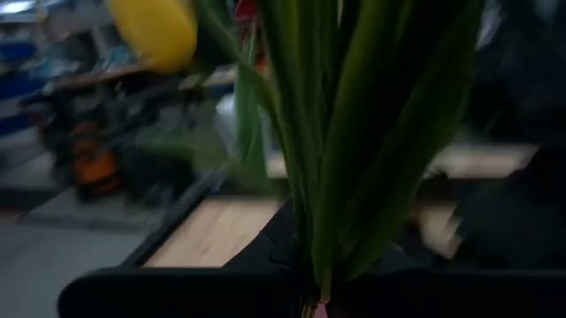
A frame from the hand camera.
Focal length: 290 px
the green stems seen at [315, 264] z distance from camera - 0.07 metres
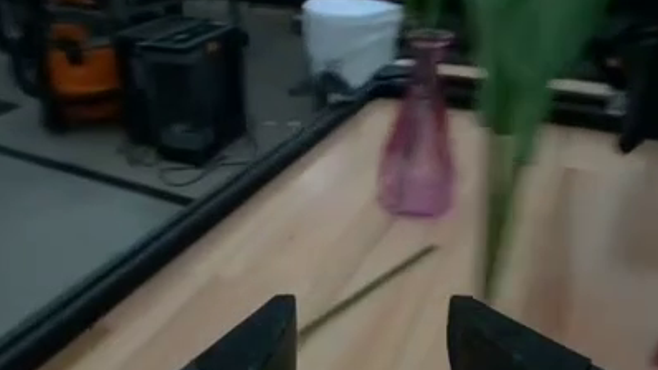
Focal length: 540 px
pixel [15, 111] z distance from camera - 2.99 metres
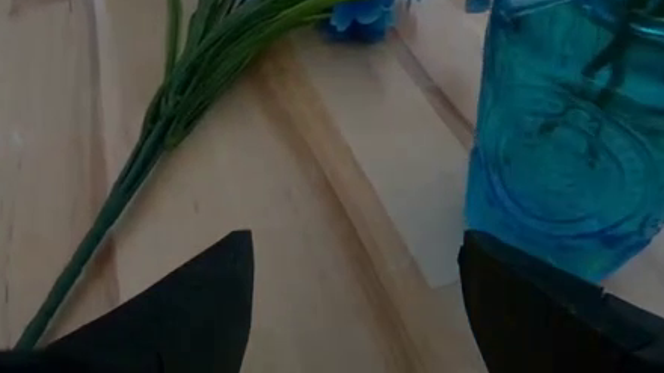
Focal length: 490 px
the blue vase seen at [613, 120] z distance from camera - 0.11 metres
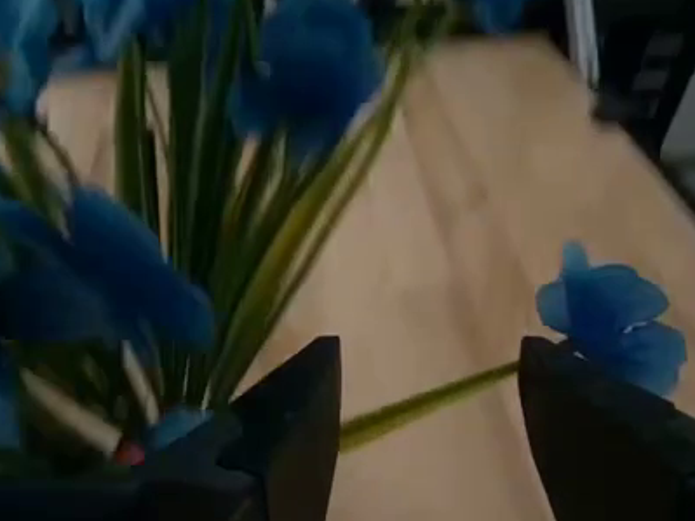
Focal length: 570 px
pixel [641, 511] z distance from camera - 0.06 metres
